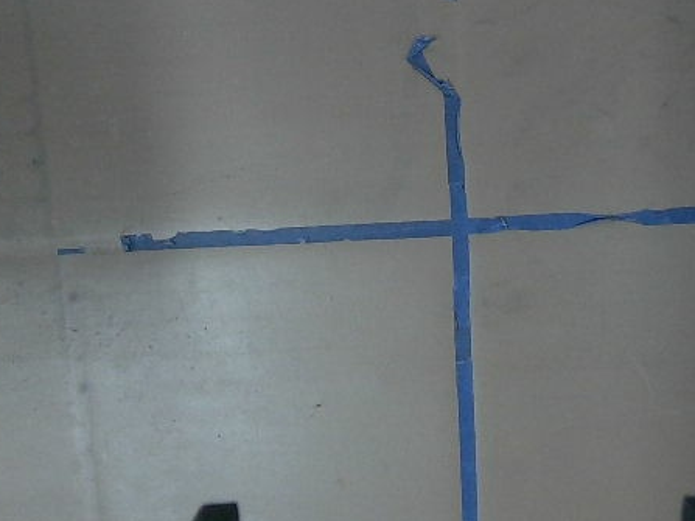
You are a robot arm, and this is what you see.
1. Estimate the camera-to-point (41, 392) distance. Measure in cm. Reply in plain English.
Point (41, 392) sits 48.5 cm from the camera.
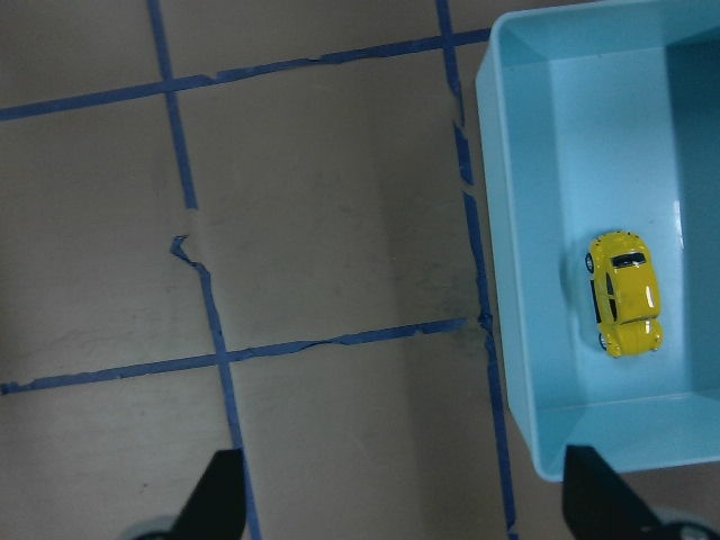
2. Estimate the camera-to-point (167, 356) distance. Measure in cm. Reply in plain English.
Point (167, 356) sits 46.9 cm from the camera.
